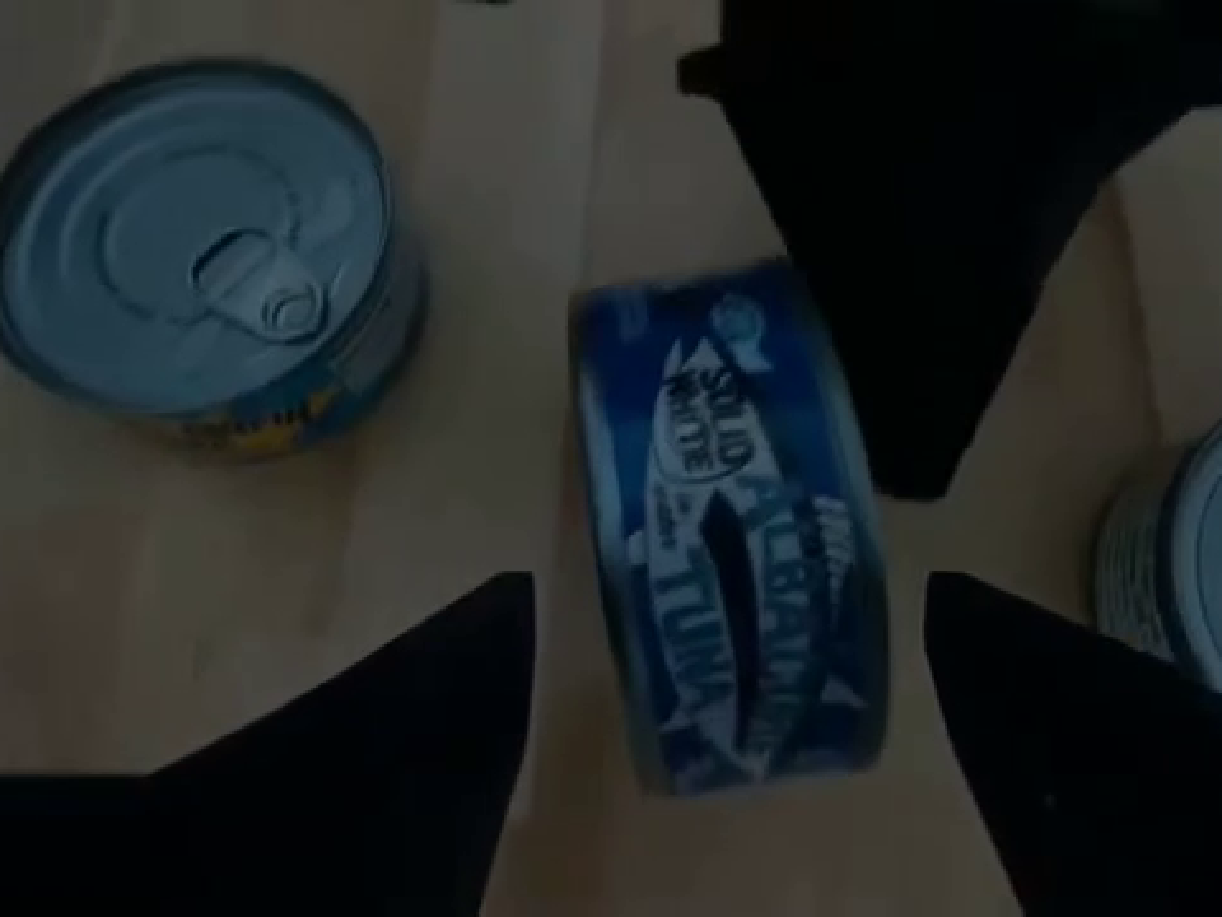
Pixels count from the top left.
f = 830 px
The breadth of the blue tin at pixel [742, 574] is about 4 cm.
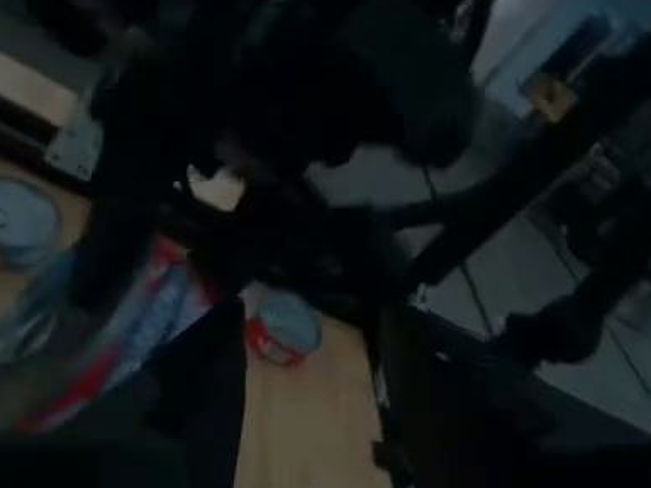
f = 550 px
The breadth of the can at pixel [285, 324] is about 7 cm.
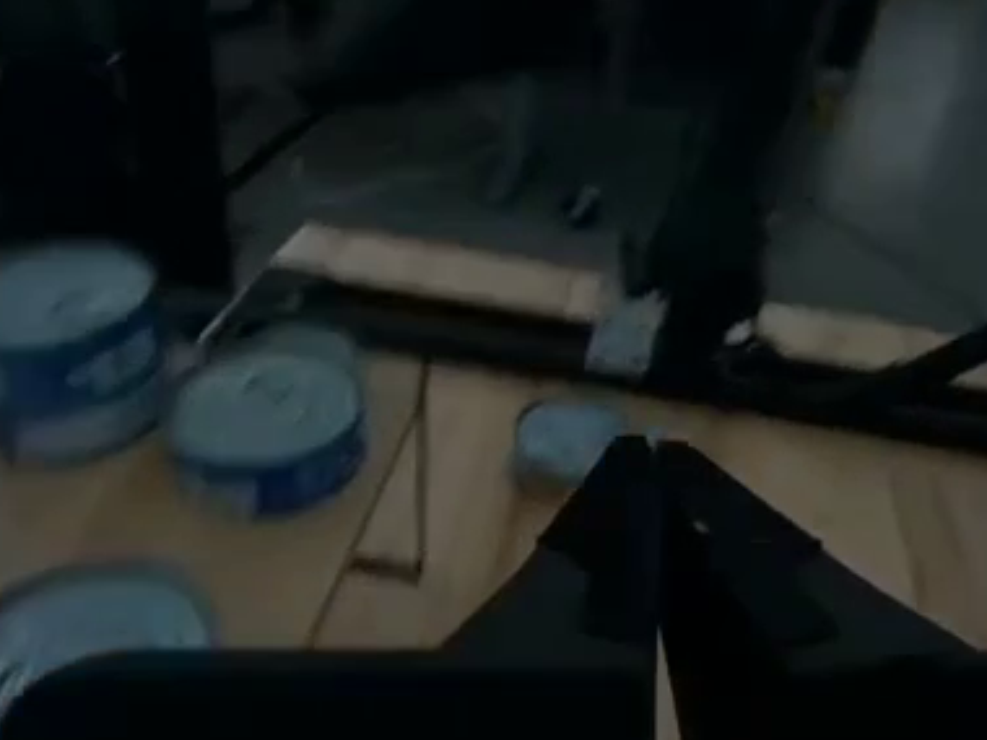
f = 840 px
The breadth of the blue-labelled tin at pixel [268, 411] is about 8 cm.
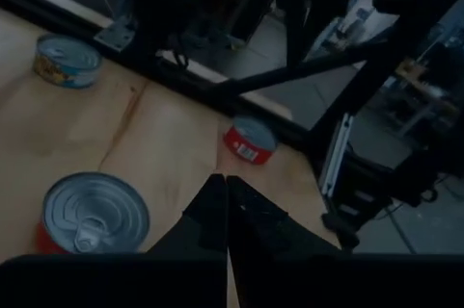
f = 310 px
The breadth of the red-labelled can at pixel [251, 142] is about 7 cm.
